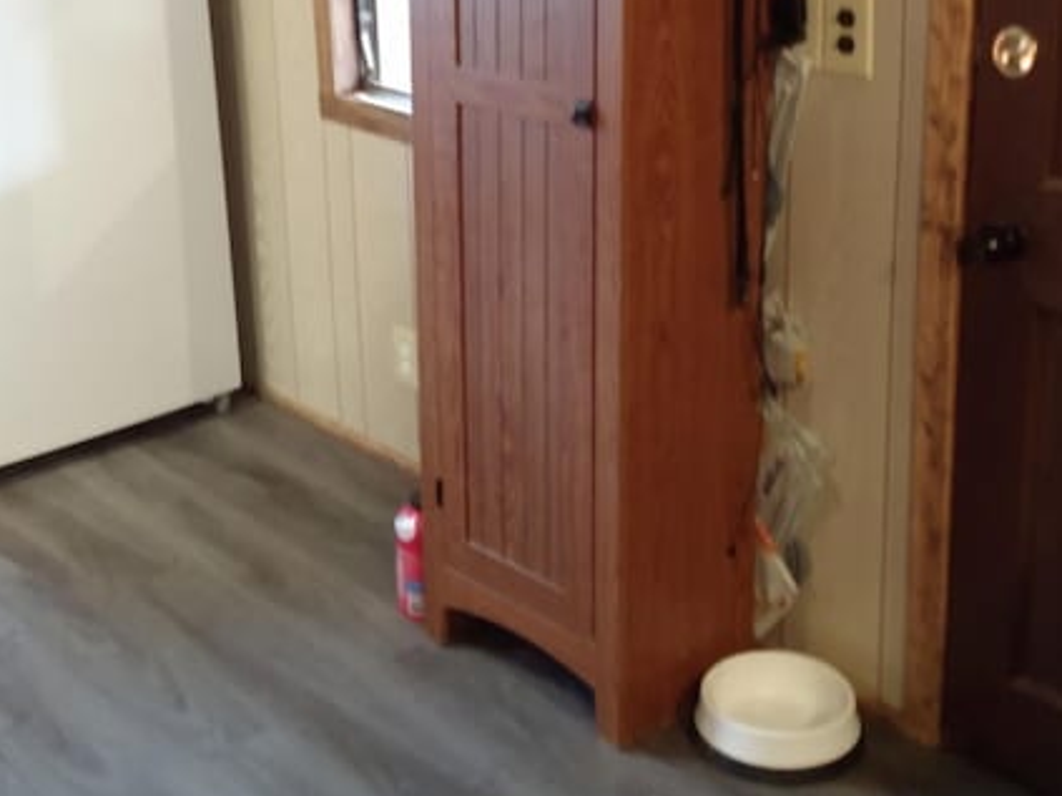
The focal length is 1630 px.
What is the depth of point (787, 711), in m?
2.639
